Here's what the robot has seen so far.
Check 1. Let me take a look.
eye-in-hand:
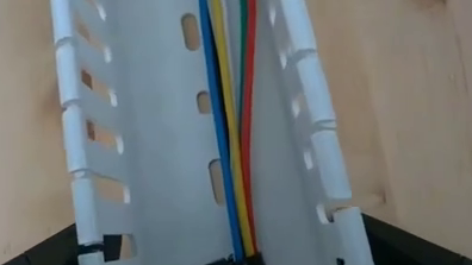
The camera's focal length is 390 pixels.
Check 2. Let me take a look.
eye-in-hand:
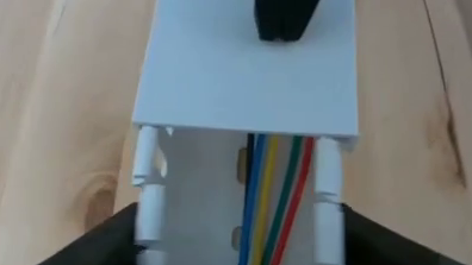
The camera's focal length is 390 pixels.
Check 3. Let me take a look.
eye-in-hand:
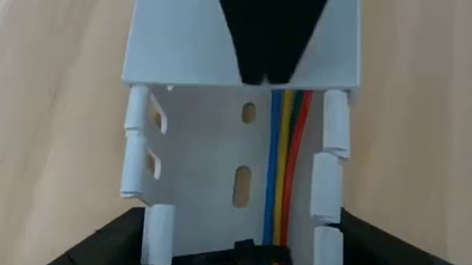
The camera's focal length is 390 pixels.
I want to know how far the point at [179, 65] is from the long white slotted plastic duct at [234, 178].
43 mm
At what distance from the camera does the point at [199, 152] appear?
122 mm
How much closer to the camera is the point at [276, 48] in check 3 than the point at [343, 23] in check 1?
40 mm
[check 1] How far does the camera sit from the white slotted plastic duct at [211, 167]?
116 mm
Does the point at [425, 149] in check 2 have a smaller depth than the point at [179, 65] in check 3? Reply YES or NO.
NO
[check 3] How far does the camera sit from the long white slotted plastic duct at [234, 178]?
121 mm
